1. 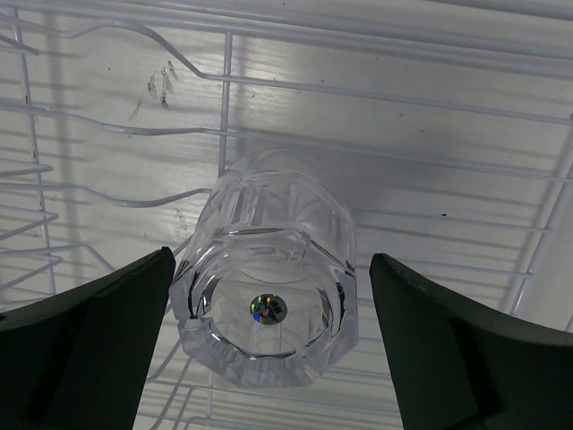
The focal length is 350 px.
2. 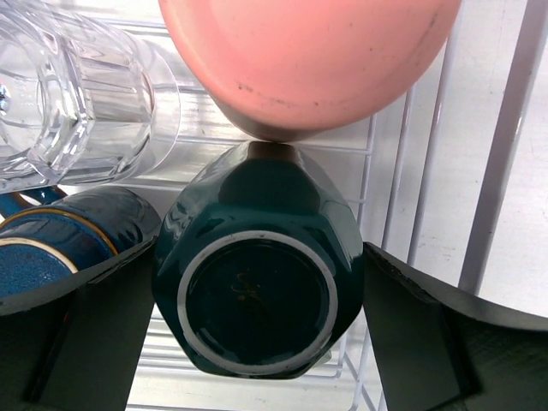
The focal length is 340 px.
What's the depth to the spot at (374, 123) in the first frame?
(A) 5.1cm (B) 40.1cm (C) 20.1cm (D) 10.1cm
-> C
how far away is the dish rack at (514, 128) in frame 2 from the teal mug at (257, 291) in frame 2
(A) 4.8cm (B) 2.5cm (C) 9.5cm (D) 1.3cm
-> C
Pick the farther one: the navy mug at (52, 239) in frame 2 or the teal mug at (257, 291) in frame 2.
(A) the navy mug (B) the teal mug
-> A
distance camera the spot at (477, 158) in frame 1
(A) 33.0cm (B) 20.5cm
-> B
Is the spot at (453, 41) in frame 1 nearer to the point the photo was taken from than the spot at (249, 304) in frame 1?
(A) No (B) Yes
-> A
